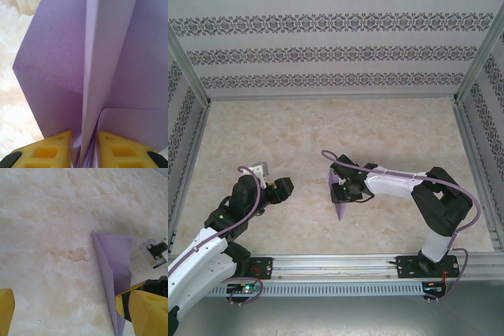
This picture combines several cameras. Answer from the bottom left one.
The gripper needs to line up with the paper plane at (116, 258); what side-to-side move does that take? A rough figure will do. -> Roughly 10 cm right.
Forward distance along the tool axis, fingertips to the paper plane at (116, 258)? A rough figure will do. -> About 22 cm along the axis.
